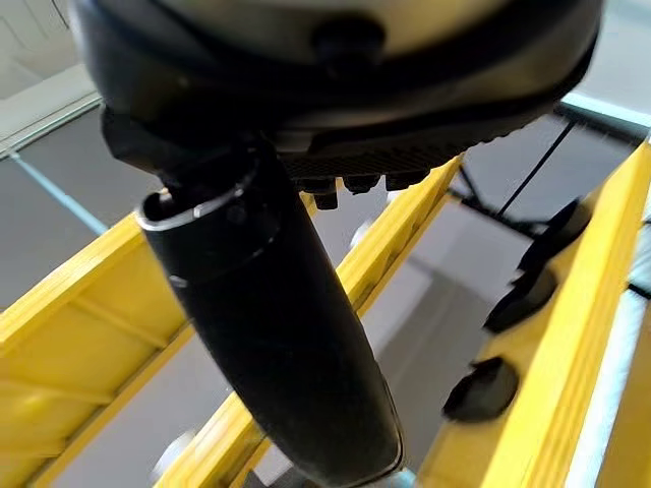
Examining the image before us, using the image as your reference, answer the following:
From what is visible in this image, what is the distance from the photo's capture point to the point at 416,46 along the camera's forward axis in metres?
0.05

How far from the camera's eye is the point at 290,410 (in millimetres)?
74

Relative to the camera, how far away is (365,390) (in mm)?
77

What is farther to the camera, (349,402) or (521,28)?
(349,402)

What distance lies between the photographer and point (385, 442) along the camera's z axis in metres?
0.09

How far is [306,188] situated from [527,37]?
2.61 inches

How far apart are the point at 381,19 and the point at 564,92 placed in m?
0.04

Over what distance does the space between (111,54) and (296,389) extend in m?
0.07

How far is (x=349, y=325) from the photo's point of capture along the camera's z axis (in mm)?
73

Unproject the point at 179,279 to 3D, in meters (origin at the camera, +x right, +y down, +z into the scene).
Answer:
(-0.028, 0.005, 0.060)

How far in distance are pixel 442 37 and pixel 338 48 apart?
15mm

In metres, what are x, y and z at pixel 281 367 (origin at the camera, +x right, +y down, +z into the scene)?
(-0.009, 0.025, 0.068)

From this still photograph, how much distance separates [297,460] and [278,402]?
0.03m

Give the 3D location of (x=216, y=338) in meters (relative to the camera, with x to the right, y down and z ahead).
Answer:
(-0.023, 0.018, 0.065)

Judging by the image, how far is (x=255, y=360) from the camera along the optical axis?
2.64 inches

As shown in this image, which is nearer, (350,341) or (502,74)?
(502,74)

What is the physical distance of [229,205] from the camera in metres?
0.05

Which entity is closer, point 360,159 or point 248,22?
point 248,22

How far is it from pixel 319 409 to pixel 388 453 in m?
0.03

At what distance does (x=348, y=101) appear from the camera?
5.1cm

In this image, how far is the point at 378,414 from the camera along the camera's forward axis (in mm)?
83
